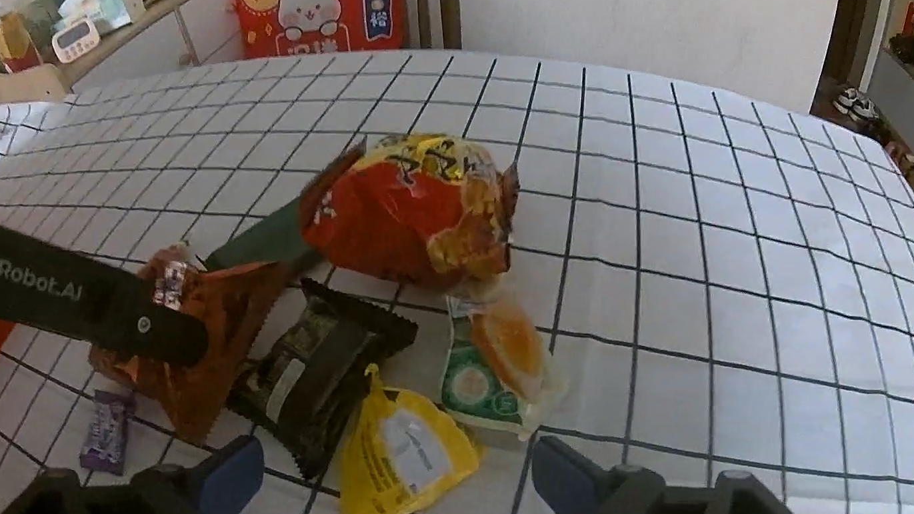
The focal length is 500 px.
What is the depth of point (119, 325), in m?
0.13
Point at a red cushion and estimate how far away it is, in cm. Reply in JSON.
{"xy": [301, 0], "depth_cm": 78.4}
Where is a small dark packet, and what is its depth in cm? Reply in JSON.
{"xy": [312, 383], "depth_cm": 18.5}
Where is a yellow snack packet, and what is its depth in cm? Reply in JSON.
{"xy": [405, 451], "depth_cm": 15.2}
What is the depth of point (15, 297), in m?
0.10
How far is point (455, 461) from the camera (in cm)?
16.0
